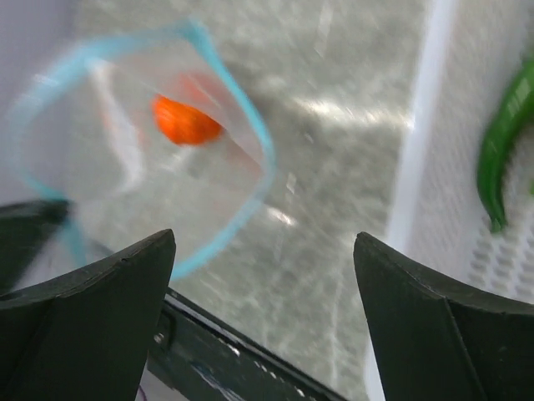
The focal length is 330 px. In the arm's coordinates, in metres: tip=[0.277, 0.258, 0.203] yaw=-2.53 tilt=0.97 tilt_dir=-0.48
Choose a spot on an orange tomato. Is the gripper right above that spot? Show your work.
Orange tomato: pixel (184, 124)
Where the gripper would land: (385, 208)
Gap right in the picture: about -0.202 m
Gap up in the picture: about 0.088 m
Picture right, in the arm's axes = (cos(yaw), sin(yaw)) = (cos(-2.53), sin(-2.53)) = (-0.819, -0.574)
Picture up, in the arm's axes = (-sin(yaw), cos(yaw)) = (0.574, -0.819)
Move = gap right * picture right + gap up * picture up = -0.202 * (-0.819, -0.574) + 0.088 * (0.574, -0.819) = (0.216, 0.044) m
Target = tip + move = (0.277, 0.258) + (0.216, 0.044) = (0.493, 0.302) m
Length of the move = sqrt(0.216^2 + 0.044^2) = 0.220 m
Lined up (within 0.02 m)? 0.220 >= 0.02, so no
